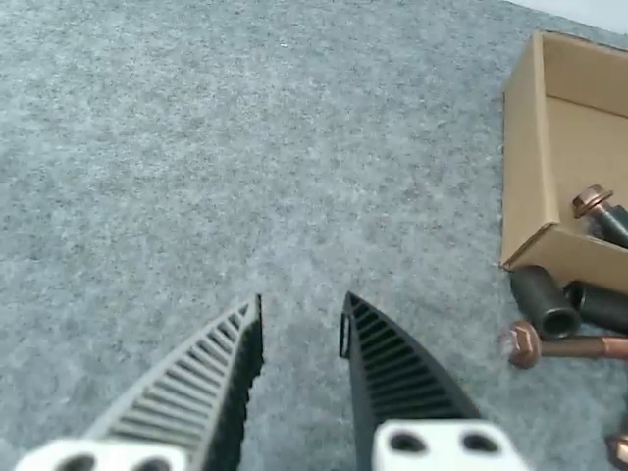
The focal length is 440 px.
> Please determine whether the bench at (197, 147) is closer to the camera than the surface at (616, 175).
Yes
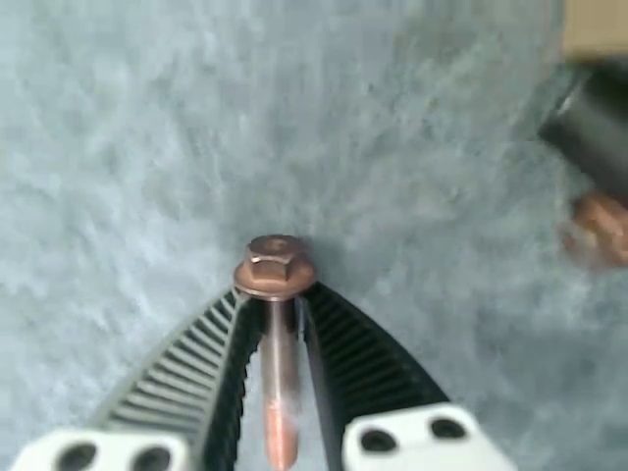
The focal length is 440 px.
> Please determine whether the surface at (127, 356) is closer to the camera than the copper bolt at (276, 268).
No
